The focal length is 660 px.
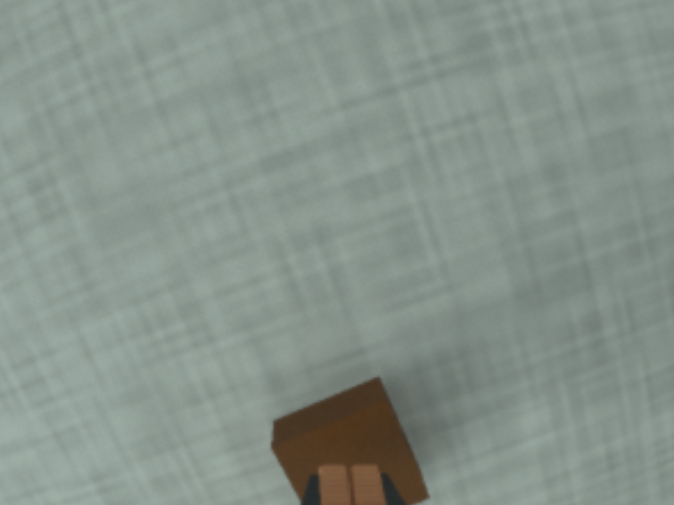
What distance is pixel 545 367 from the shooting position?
159 millimetres

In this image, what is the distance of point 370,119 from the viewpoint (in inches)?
5.77

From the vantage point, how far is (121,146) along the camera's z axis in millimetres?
145

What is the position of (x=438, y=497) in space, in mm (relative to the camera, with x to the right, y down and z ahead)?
(27, 64, 164)

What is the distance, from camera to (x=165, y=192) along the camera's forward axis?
0.147m

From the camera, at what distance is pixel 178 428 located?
157 millimetres

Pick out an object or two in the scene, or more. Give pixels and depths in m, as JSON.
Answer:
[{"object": "block", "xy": [349, 440], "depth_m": 0.144}]

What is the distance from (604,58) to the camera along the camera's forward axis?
14.6 cm

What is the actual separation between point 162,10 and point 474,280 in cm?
9.6

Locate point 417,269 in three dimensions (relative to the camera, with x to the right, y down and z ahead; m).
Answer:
(0.019, 0.004, 0.153)

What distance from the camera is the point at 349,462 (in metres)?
0.145

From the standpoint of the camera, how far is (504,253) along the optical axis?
0.153m
